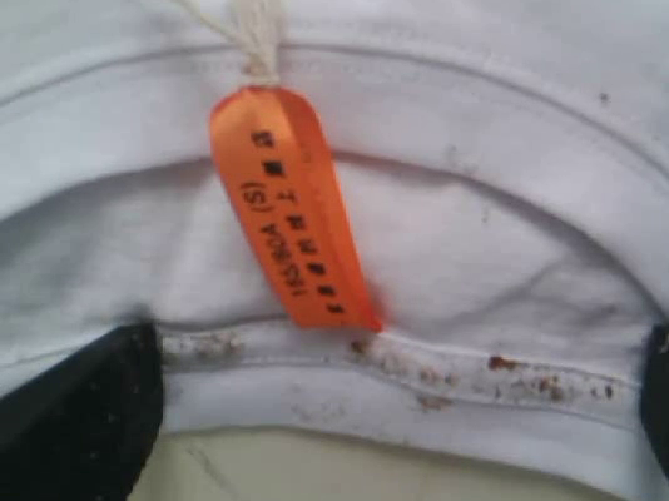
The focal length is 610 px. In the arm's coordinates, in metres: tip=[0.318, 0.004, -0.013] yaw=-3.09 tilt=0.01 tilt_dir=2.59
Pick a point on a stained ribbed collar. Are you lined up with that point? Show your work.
Stained ribbed collar: at (414, 372)
Going straight down, the gripper lands at: (406, 362)
Error right in the image ≈ 0.001 m
Error up in the image ≈ -0.002 m
Image right, in the arm's axes = (cos(yaw), sin(yaw)) = (cos(-3.09), sin(-3.09)) = (-0.999, -0.052)
Image up, in the arm's axes = (-sin(yaw), cos(yaw)) = (0.052, -0.999)
Move = error right × image right + error up × image up = 0.001 × (-0.999, -0.052) + (-0.002) × (0.052, -0.999) = (-0.001, 0.002) m
New position = tip + move = (0.318, 0.004) + (-0.001, 0.002) = (0.317, 0.006) m
Length of the move = √((-0.001)² + 0.002²) = 0.002 m
Lined up (within 0.02 m)? 0.002 < 0.02, so yes
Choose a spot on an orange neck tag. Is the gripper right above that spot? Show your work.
Orange neck tag: at (295, 207)
Going straight down, the gripper lands at: (406, 362)
Error right in the image ≈ -0.018 m
Error up in the image ≈ 0.038 m
Image right, in the arm's axes = (cos(yaw), sin(yaw)) = (cos(-3.09), sin(-3.09)) = (-0.999, -0.052)
Image up, in the arm's axes = (-sin(yaw), cos(yaw)) = (0.052, -0.999)
Move = error right × image right + error up × image up = -0.018 × (-0.999, -0.052) + 0.038 × (0.052, -0.999) = (0.020, -0.037) m
New position = tip + move = (0.318, 0.004) + (0.020, -0.037) = (0.338, -0.033) m
Length of the move = √(0.020² + (-0.037)²) = 0.042 m
Lined up (within 0.02 m)? 0.042 ≥ 0.02, so no
